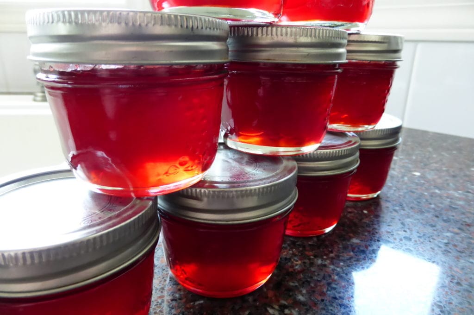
Tell me how far into the scene the red jelly jar at (132, 95) sits, measured from the camera. Report lengths in inches. Tell me briefly.
Answer: 7.4 in.
what's the real distance the red jelly jar at (132, 95) to the metal lid at (125, 37)
Report lengths in inches. Tell me briefly.
Answer: 0.8 in
How far is point (392, 257) located from point (127, 221), in inches? Tell me briefly.
Answer: Best guess: 5.9 in.
Estimate depth: the metal lid at (125, 37). Report lengths in inches. Tell me briefly.
Answer: It's 7.0 in away.
Could you work out the distance between point (208, 268) and point (205, 79), in inches? Tell me briefly.
Answer: Estimated: 3.3 in.
Point (392, 257) — depth, in inches? Tell me briefly.
Answer: About 10.9 in.
Is point (208, 268) less than 17 in out from the lens?
Answer: Yes
Tell me the distance from the viewpoint to point (205, 79). Report lengths in inches. Tell me briefly.
Answer: Maybe 7.9 in.
